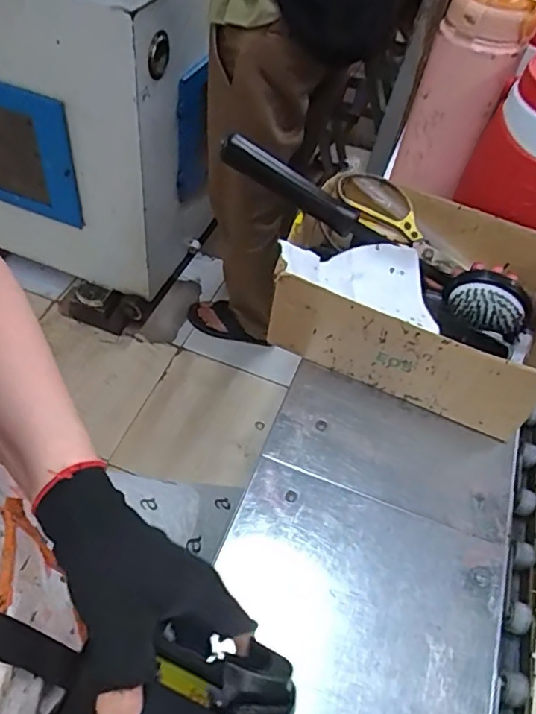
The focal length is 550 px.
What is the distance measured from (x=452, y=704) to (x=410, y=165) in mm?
578

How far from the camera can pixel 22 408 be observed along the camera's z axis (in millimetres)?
301

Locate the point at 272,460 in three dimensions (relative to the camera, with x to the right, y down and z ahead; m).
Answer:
(0.004, 0.097, 0.506)

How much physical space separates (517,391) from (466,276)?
13.4 centimetres

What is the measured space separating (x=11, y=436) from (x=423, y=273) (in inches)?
17.24

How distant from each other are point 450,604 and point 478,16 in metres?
0.55

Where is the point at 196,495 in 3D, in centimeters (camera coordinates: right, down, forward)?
(-7.0, 13.6, 52.9)

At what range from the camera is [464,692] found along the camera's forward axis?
400mm

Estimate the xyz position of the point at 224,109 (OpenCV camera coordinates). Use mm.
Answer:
(-82, -455, 1035)

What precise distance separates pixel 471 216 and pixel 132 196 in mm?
847

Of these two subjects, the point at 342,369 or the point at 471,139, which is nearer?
the point at 342,369

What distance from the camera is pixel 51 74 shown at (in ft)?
3.53

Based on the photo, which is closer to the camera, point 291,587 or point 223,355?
point 291,587

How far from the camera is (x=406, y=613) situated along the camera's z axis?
0.43 meters

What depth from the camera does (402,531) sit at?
47.6 cm

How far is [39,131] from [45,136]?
14 millimetres

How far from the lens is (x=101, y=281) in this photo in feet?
4.78

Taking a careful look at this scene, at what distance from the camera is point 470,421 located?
1.791 feet

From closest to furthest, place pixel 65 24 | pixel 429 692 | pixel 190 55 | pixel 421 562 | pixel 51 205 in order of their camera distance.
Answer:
pixel 429 692 → pixel 421 562 → pixel 65 24 → pixel 190 55 → pixel 51 205

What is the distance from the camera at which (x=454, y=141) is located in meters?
0.65

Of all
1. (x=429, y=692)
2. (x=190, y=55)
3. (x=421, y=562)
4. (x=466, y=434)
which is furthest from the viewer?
(x=190, y=55)

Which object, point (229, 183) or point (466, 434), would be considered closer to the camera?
point (466, 434)

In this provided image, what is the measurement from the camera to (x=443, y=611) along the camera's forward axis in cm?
43.9
